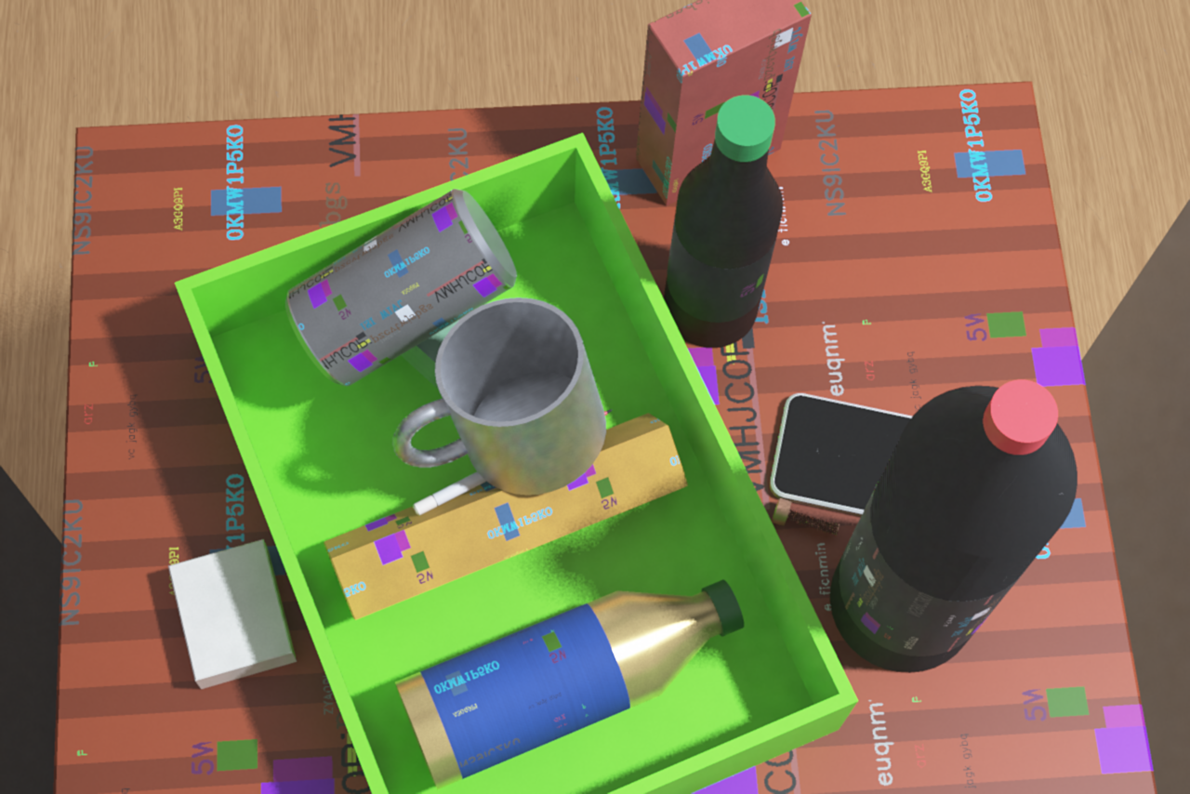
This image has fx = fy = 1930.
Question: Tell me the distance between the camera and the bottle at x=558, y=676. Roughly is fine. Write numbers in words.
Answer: One thousand fifty-six millimetres

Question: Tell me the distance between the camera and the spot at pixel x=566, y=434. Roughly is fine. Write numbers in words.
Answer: One thousand sixty millimetres

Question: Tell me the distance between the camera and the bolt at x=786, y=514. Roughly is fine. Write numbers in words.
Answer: One thousand one hundred forty-eight millimetres

